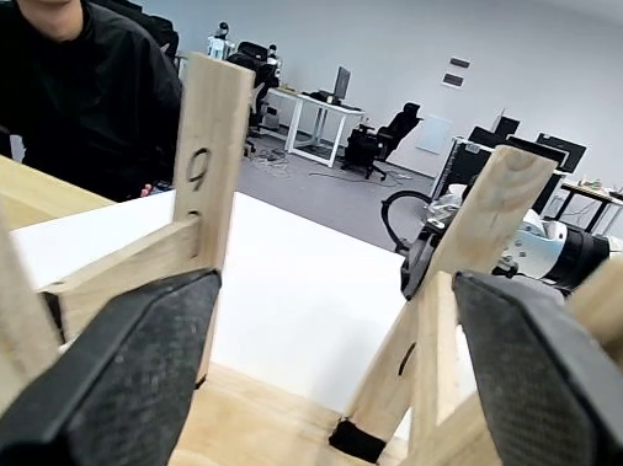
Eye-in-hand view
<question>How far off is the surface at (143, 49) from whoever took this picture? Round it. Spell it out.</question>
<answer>Ninety-five centimetres</answer>
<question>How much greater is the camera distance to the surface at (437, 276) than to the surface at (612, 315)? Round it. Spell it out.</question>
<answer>Seventeen centimetres</answer>
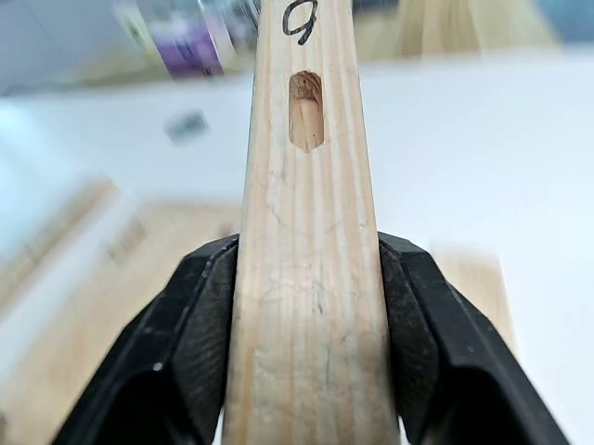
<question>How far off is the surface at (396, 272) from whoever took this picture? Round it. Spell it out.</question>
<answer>Seven centimetres</answer>
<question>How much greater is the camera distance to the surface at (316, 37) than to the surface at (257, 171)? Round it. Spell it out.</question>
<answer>Two centimetres</answer>
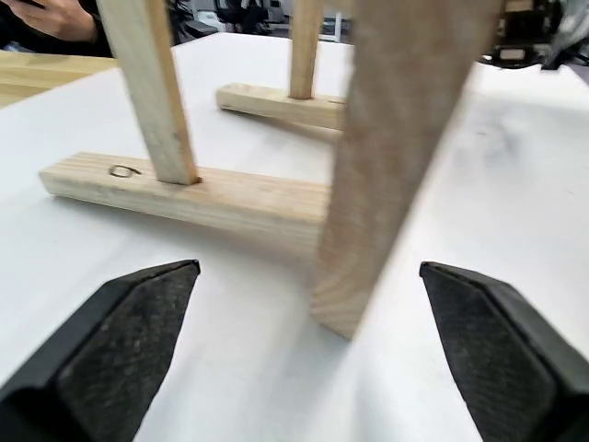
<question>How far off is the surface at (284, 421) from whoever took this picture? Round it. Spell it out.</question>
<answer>Eleven centimetres</answer>
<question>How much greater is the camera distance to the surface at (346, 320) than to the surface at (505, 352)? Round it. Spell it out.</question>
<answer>Seven centimetres</answer>
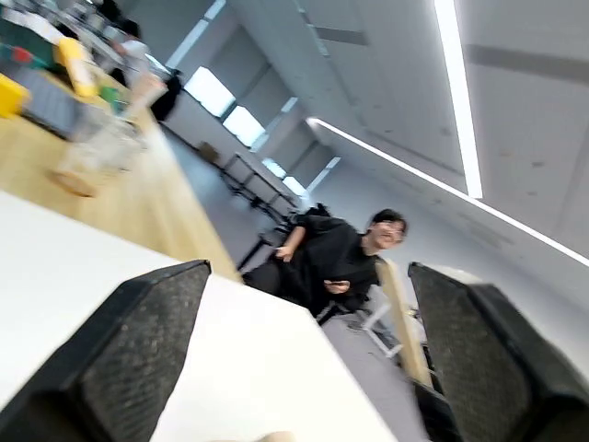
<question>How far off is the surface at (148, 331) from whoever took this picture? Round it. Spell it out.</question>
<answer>Six centimetres</answer>
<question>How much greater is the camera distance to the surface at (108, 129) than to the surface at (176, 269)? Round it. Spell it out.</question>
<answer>Thirty-six centimetres</answer>
